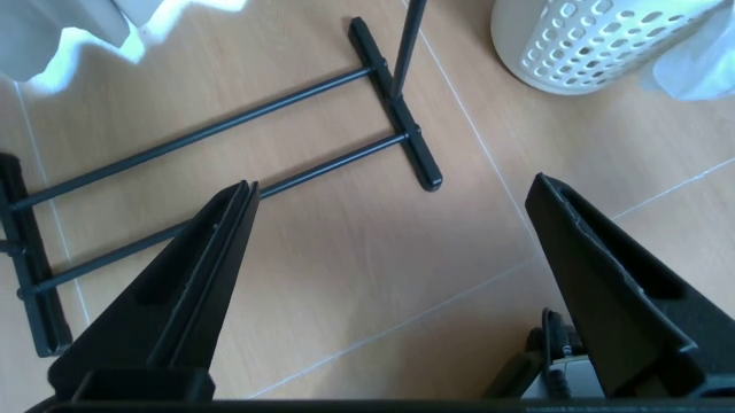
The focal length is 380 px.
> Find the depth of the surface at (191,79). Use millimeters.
803
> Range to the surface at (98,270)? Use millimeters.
718
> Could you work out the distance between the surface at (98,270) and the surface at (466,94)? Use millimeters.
838
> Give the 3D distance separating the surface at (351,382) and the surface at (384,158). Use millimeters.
443
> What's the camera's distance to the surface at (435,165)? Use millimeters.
755
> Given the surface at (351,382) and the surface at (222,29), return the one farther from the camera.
surface at (222,29)
